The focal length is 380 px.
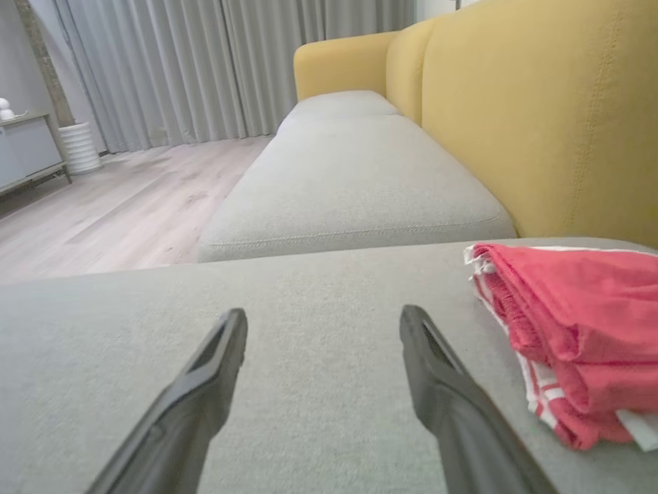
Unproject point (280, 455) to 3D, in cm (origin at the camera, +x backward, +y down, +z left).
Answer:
(-21.6, 12.6, 2.9)

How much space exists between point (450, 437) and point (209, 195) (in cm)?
219.8

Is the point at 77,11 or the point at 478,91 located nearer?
the point at 478,91

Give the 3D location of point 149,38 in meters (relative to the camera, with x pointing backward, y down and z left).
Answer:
(-3.448, -1.821, 1.574)

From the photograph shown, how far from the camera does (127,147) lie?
384.4cm

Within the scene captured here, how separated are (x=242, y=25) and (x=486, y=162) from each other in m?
3.282

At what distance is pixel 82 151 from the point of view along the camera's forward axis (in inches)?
119.48

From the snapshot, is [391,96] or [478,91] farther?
[391,96]

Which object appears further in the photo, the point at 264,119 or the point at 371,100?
the point at 264,119

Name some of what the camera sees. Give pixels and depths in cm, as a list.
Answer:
- garment (619, 344): 19.6 cm

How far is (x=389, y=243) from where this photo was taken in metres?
0.629

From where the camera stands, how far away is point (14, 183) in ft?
7.557

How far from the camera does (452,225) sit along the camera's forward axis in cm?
62.4

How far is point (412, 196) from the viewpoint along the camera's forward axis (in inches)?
27.13

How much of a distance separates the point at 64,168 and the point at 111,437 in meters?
3.204

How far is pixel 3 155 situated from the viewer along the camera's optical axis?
7.351 feet

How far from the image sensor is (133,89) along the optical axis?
3616 millimetres

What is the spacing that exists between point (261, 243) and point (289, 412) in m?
0.420
